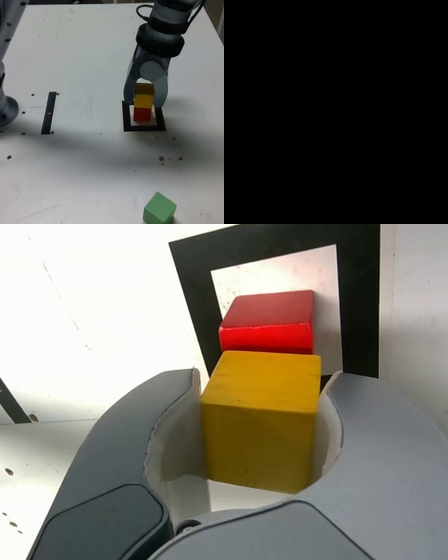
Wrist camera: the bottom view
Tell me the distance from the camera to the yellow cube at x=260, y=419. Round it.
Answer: 4 inches.
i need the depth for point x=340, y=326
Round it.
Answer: 7 inches.
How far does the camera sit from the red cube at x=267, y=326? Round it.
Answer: 6 inches.
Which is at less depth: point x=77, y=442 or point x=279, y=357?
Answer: Point x=279, y=357.
